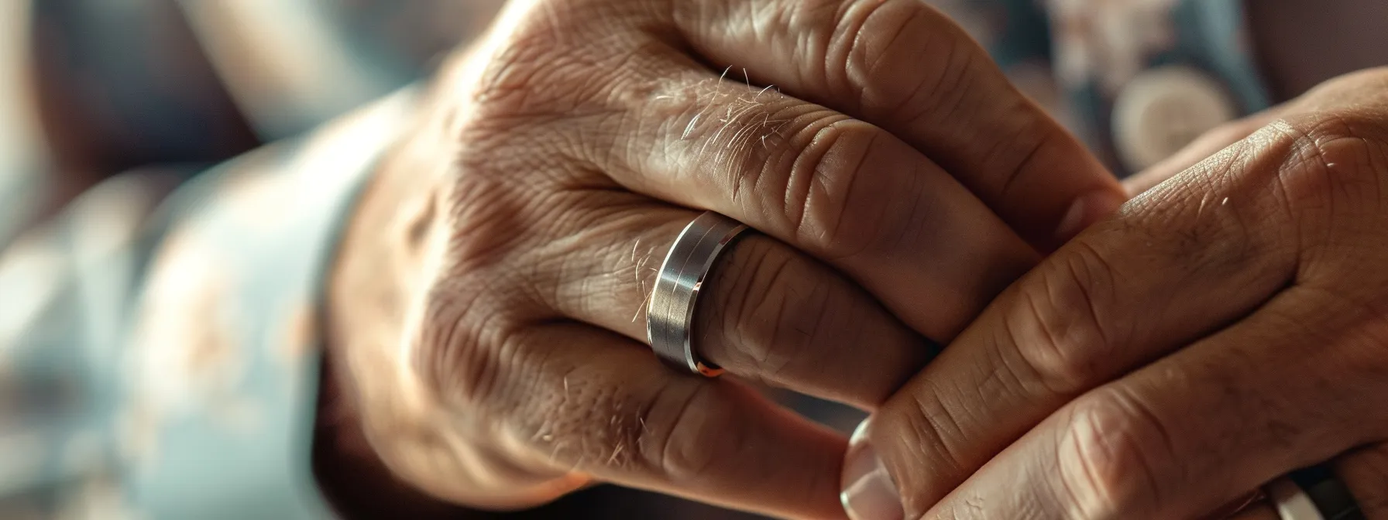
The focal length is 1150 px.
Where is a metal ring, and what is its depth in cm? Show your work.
Location: (686, 290)
Endpoints: (667, 360), (708, 211)
Apparent span = √((708 − 667)² + (360 − 211)²) = 155 px
Real span ≈ 1.9 cm
Depth = focal length × real span ÷ apparent span = 1150 × 1.9 ÷ 155 = 14.1 cm
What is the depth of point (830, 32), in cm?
13.9
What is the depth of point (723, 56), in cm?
14.7
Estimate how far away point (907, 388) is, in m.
0.142
